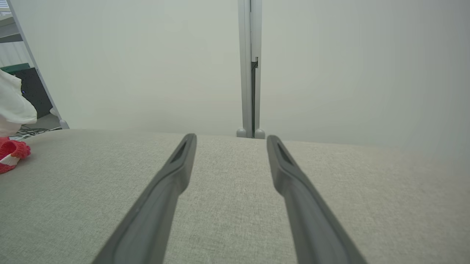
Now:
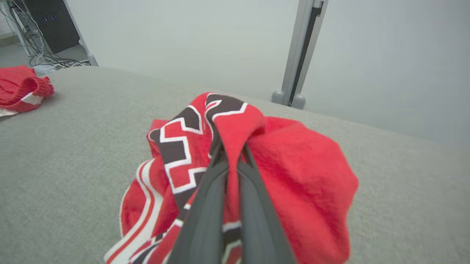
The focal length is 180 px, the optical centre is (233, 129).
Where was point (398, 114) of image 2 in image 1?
[340, 131]
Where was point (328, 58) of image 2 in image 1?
[272, 96]
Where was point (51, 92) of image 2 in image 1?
[28, 153]
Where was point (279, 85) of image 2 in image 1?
[240, 124]
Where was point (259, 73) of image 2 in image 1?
[221, 116]
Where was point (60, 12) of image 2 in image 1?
[32, 85]
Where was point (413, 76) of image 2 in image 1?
[339, 100]
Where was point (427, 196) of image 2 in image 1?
[348, 181]
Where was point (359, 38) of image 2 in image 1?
[290, 79]
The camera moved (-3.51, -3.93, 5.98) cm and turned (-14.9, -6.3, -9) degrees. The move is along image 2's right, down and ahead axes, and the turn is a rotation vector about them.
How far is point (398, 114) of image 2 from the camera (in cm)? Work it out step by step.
Same point in image 1: (340, 131)
Lens distortion: too large to triangulate
Estimated depth ~ 49.6 cm
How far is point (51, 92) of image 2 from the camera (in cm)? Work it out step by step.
Same point in image 1: (28, 153)
Lens distortion: too large to triangulate
Estimated depth ~ 31.4 cm
